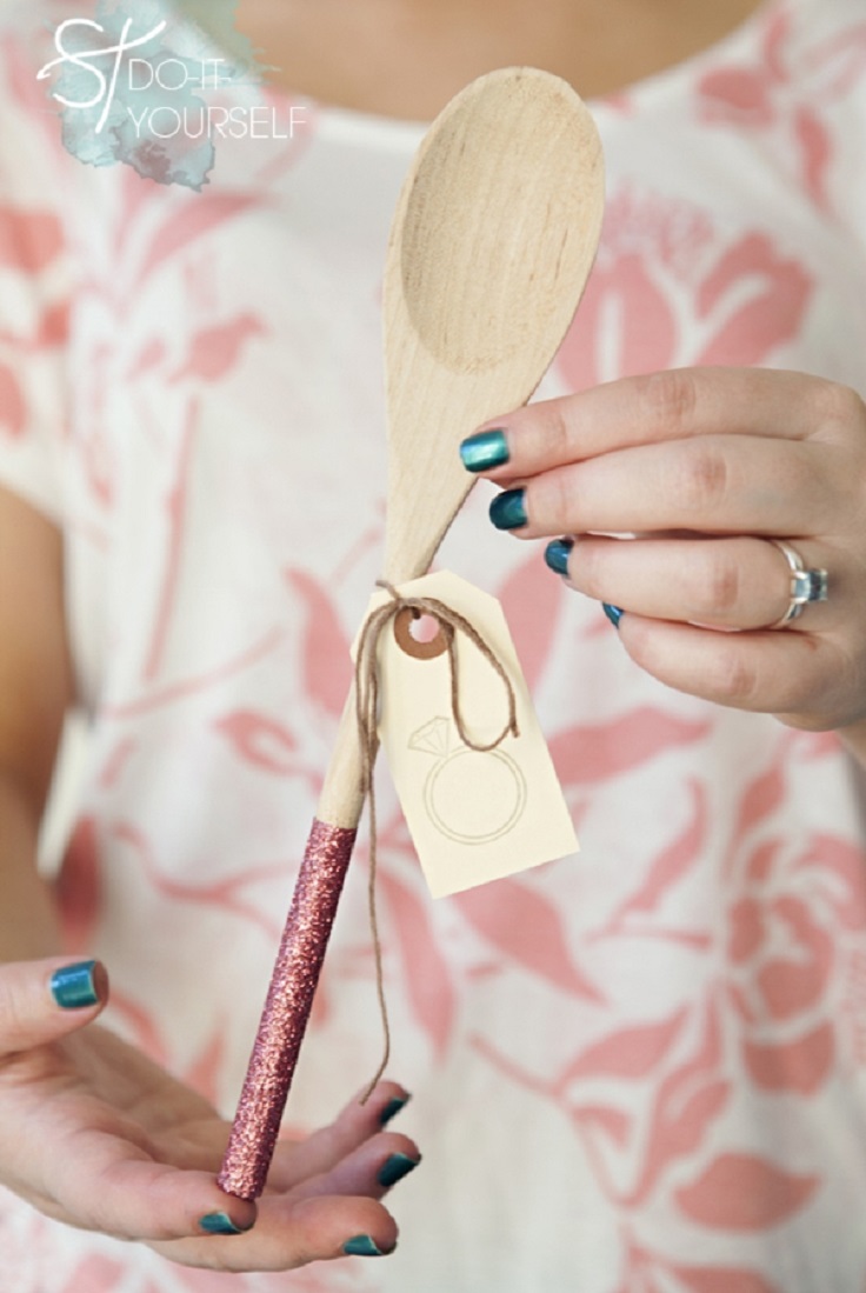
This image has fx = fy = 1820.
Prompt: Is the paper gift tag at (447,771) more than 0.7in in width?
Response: Yep.

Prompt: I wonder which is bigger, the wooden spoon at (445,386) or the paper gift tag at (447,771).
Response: In reality, between the wooden spoon at (445,386) and the paper gift tag at (447,771), the bigger object is the wooden spoon.

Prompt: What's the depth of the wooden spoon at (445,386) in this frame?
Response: From the look of it, the wooden spoon at (445,386) is 19.1in from the camera.

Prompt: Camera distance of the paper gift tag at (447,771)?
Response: The camera sees the paper gift tag at (447,771) at a depth of 18.8in.

